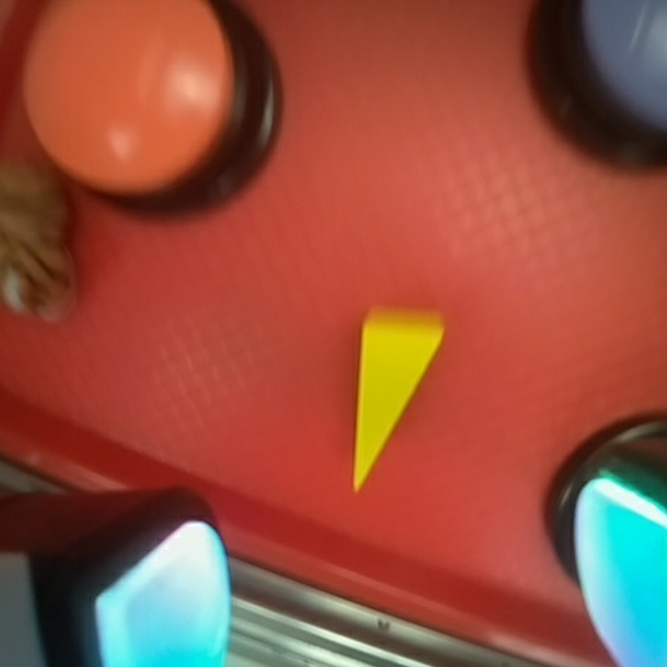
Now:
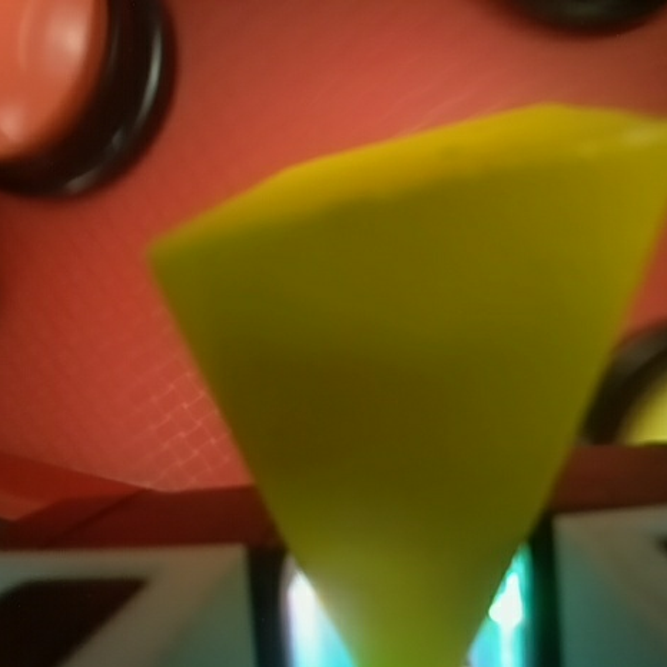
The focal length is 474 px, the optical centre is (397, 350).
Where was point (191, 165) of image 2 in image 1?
[279, 214]
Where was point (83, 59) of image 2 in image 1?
[208, 117]
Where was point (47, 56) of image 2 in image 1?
[176, 108]
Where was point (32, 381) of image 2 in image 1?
[101, 367]
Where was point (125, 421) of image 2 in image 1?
[180, 415]
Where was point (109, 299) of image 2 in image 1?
[186, 311]
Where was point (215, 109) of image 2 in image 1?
[309, 171]
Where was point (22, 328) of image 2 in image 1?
[101, 320]
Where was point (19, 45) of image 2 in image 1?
[151, 91]
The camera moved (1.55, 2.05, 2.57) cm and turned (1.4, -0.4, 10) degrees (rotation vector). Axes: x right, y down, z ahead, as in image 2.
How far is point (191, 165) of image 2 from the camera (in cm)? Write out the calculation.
Match in image 1: (279, 214)
Lens distortion: small
With the camera's turn undone = (279, 214) rotated by (-1.4, 0.4, -10) degrees = (263, 249)
Disparity in y = 249 - 165 = 84 px
Pixels from centre = 249 - 350 = -101 px
Depth = (focal length · move down - pixels from centre · move ahead) / disparity = (474 · 2.05 - (-101) · 2.57) / 84 = (971.7 - (-259.57)) / 84 = 1231.27 / 84 = 14.7 cm
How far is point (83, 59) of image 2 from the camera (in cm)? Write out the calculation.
Match in image 1: (208, 117)
Lens distortion: too large to triangulate
Estimated depth ≈ 11.4 cm
